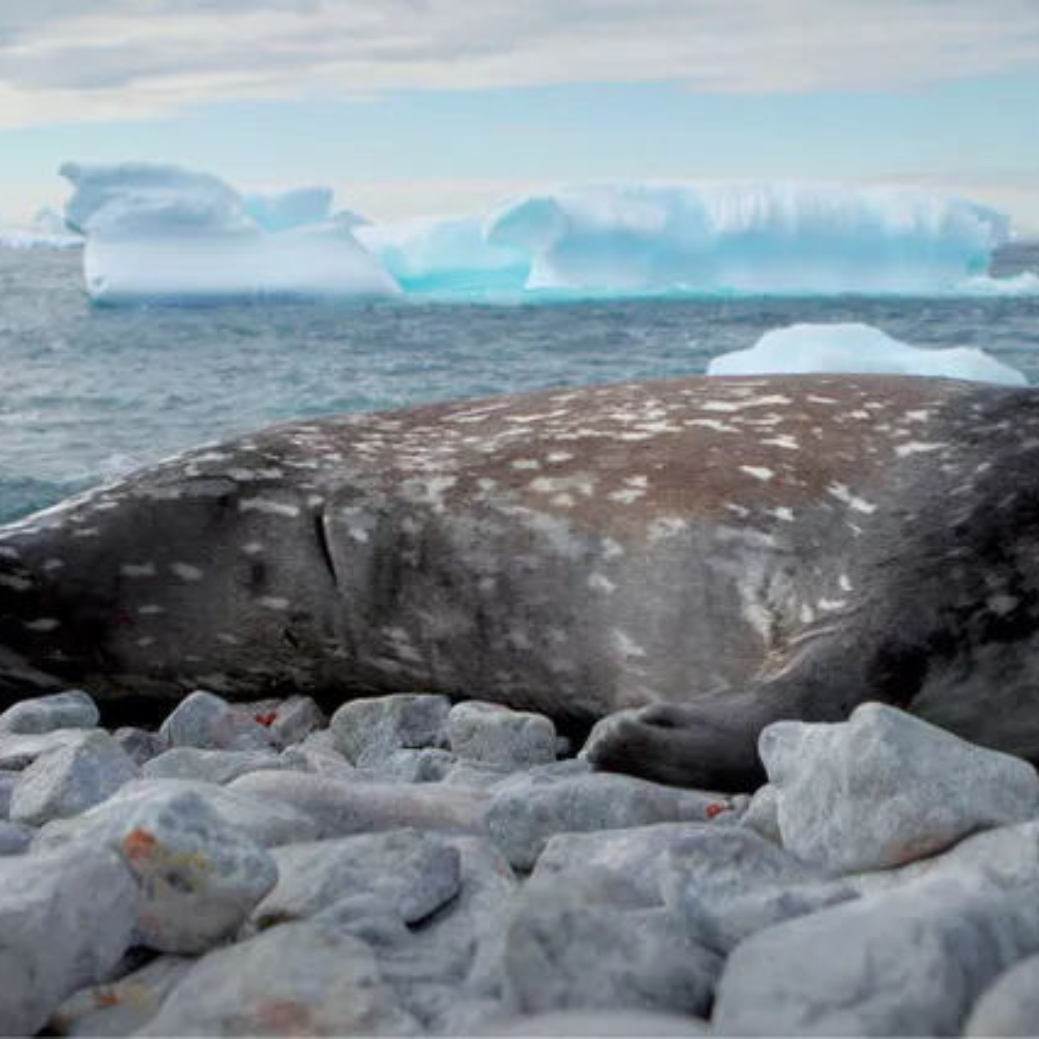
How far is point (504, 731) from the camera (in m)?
3.082
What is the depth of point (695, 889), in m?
1.728
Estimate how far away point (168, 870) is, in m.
1.653
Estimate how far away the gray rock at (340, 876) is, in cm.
178.0
